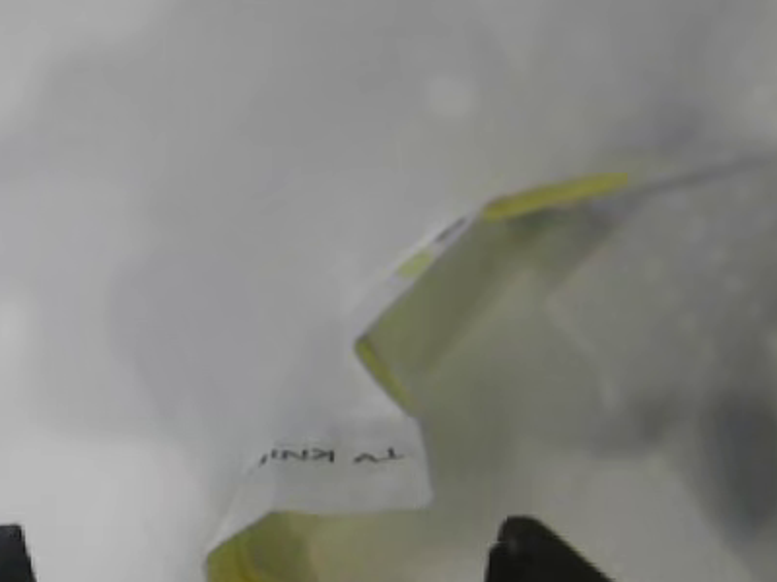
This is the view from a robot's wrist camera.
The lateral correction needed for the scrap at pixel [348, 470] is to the right.
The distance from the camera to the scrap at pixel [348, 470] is 0.16 m.
